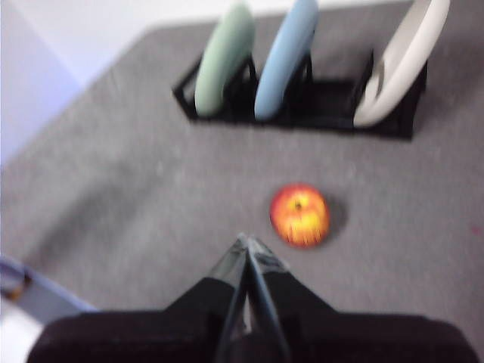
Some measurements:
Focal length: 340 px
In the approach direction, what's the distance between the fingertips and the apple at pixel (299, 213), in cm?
Roughly 22.9 centimeters
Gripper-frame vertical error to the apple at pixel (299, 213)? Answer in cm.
Down 10.2 centimeters
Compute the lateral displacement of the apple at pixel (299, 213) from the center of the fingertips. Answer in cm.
Right 5.9 centimeters
